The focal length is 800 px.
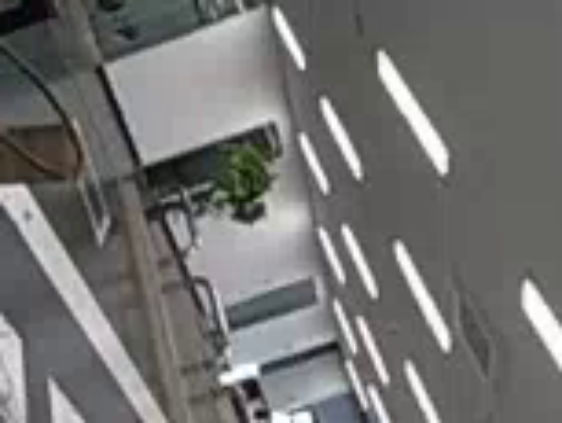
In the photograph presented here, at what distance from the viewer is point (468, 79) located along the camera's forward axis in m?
5.017

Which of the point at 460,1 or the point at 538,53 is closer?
the point at 538,53

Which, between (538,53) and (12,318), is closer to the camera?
(12,318)

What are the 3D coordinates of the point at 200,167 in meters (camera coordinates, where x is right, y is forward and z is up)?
(-0.981, 9.467, 0.518)

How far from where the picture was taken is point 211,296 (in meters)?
9.226

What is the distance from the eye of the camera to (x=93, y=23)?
30.594 feet

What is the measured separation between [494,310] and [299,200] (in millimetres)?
4038

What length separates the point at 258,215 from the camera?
31.343 feet

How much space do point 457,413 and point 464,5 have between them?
13.825ft

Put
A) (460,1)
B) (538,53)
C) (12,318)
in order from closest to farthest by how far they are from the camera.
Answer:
(12,318) < (538,53) < (460,1)

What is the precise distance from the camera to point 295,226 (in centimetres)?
961.8

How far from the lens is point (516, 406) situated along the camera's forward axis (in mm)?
6054

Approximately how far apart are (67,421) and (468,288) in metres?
3.478

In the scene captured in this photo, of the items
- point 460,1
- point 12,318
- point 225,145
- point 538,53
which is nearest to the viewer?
point 12,318

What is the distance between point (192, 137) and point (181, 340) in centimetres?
249.6

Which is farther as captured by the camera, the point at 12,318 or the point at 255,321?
the point at 255,321

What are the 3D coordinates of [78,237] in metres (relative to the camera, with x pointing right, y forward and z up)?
(-1.563, 6.009, -0.197)

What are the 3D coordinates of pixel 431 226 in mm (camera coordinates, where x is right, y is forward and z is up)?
(1188, 6720, -128)

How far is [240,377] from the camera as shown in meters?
9.720

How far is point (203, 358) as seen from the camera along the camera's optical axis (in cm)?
846.3

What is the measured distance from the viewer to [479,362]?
6.656 metres

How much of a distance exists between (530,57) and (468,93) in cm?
97.1

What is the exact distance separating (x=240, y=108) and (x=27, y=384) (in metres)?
6.379
